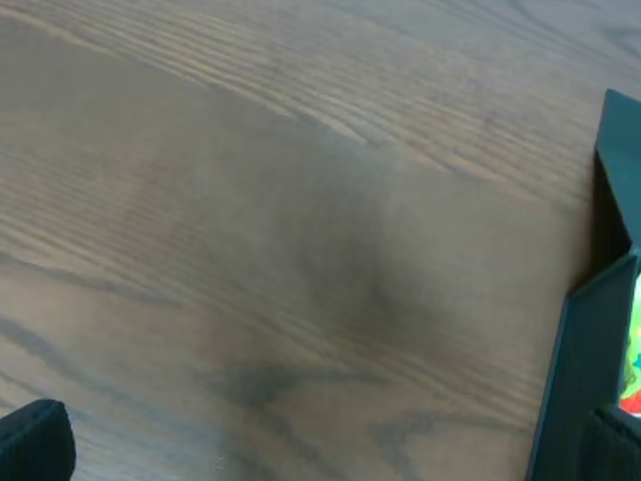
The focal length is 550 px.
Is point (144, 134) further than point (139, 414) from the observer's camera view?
Yes

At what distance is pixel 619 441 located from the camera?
0.08 m

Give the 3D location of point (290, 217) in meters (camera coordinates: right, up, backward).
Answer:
(-0.022, 0.017, -0.404)

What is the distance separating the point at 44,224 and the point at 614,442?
1.229 ft

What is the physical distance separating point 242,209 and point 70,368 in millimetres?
154

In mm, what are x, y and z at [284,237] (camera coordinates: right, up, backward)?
(-26, 2, -395)

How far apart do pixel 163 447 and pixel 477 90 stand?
0.39 metres

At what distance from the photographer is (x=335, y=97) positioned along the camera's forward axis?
464 mm

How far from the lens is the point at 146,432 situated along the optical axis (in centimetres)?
32.3

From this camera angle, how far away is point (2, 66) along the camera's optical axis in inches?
16.91

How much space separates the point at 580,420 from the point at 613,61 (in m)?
0.38

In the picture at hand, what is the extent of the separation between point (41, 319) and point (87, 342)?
0.03 metres

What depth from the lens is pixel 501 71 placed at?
19.97 inches

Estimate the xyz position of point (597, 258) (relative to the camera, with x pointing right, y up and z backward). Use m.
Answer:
(0.216, -0.014, -0.427)

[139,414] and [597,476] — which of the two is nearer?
[597,476]

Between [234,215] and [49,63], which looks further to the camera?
[49,63]

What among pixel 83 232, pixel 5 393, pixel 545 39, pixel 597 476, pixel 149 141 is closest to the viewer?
pixel 597 476

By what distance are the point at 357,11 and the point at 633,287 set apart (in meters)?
0.35

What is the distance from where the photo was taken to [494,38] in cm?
52.7

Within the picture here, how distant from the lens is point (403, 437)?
342 millimetres

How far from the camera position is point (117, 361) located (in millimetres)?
339

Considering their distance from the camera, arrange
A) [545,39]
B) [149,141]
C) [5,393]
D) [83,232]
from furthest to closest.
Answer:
[545,39] → [149,141] → [83,232] → [5,393]

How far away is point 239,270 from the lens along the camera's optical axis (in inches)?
14.91
